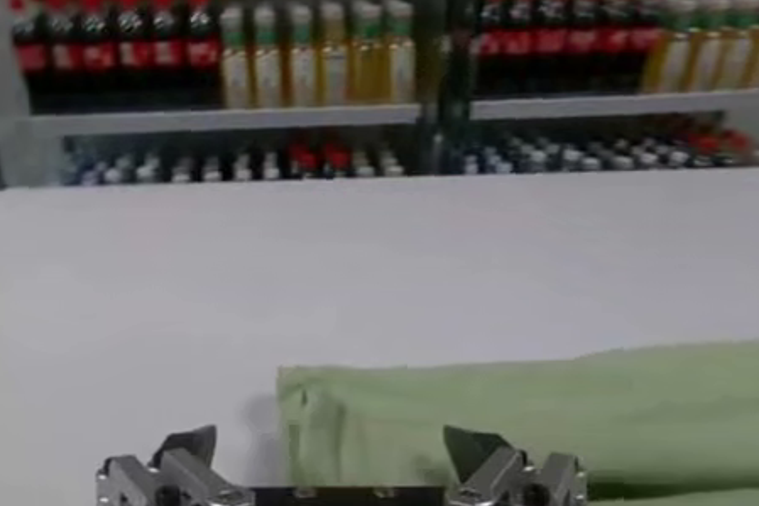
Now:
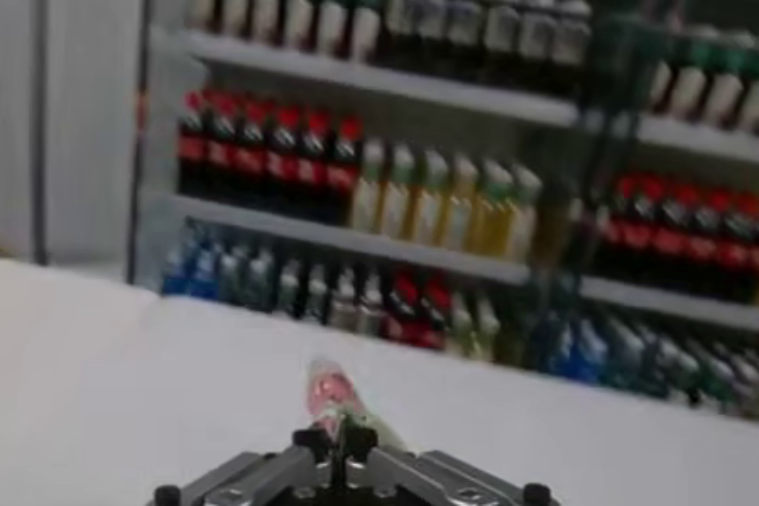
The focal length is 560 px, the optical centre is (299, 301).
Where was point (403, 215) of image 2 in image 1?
[279, 79]
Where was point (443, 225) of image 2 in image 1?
[322, 80]
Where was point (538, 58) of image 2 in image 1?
out of view
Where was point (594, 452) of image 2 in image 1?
[464, 230]
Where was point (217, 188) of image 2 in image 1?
[75, 98]
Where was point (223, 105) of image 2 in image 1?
[55, 1]
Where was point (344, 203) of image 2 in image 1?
[214, 81]
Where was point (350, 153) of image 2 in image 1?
[205, 22]
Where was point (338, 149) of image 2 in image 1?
[193, 22]
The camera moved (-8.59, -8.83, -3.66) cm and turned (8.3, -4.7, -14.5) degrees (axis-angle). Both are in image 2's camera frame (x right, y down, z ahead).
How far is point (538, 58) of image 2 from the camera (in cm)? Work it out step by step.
Match in image 1: out of view, so can't triangulate
Depth: about 119.4 cm
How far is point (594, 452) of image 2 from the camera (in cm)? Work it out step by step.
Match in image 1: (464, 230)
Lens distortion: small
With the camera's turn undone = (464, 230) rotated by (-8.3, 4.7, 14.5) degrees = (517, 360)
Disparity in y = 360 - 452 = -92 px
Pixels from centre = 360 - 301 = 59 px
Depth = (focal length * move down - pixels from centre * move ahead) / disparity = (560 * (-8.83) - 59 * (-3.66)) / (-92) = (-4944.8 - (-215.94)) / (-92) = -4728.86 / (-92) = 51.4 cm
